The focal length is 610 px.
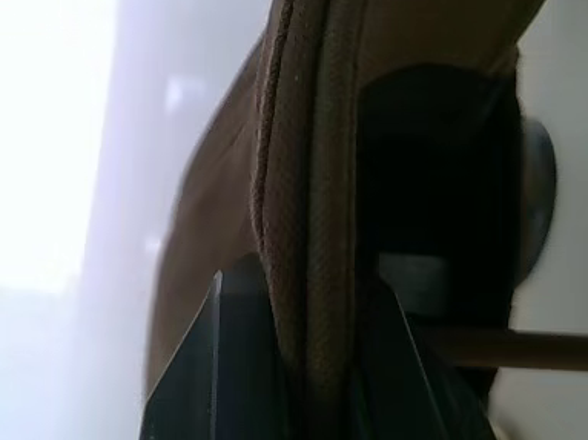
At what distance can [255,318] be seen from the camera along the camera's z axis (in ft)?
0.230

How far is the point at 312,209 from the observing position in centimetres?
6.9

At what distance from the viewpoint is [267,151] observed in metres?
0.071

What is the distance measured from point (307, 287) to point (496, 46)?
0.297 feet

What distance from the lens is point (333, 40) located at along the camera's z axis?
0.238 ft

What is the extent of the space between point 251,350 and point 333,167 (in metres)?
0.022

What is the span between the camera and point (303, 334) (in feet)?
0.226

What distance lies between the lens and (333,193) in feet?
0.228

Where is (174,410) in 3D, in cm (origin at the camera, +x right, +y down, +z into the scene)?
(-1.2, 2.0, 6.1)

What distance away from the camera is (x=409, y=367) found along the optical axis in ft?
0.220

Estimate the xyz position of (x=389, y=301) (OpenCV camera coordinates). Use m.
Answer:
(0.012, 0.010, 0.078)

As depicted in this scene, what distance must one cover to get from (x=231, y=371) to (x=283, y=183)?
22 millimetres

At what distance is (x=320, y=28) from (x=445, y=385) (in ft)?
0.143

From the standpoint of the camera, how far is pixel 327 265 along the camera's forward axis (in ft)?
0.226

